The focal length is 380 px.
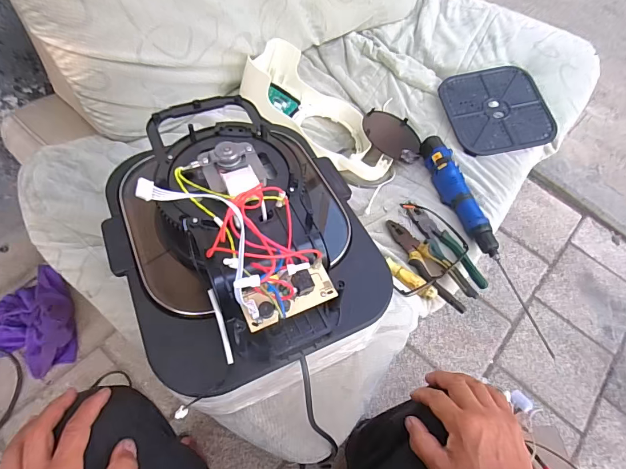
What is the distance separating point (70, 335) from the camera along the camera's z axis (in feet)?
2.870

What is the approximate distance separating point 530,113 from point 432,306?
0.484 m

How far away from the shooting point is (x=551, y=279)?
1097 millimetres

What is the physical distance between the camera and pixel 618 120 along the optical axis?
4.605ft

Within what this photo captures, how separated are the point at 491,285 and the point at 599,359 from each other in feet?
1.050

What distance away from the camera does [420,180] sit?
76.9cm

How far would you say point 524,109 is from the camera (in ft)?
2.689

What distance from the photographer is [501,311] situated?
1039 millimetres

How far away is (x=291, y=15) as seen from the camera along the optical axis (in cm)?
78.8

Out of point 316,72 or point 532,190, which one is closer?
point 316,72

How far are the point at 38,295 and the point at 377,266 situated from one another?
0.842 metres

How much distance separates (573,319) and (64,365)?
1299 millimetres

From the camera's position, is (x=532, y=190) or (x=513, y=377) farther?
(x=532, y=190)

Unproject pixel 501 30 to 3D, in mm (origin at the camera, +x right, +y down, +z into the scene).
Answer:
(448, -486, 903)

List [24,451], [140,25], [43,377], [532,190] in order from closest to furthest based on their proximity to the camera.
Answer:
[24,451], [140,25], [43,377], [532,190]

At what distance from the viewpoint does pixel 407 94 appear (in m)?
0.862

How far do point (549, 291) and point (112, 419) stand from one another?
1110mm

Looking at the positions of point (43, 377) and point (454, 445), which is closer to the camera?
point (454, 445)

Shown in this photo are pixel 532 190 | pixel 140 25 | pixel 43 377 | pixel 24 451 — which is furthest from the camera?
pixel 532 190

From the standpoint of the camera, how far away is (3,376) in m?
0.844

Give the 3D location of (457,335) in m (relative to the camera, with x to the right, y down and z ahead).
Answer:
(0.379, 0.265, 0.991)

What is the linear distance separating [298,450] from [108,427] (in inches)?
8.75

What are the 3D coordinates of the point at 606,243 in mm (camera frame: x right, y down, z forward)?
(885, 28, 1142)
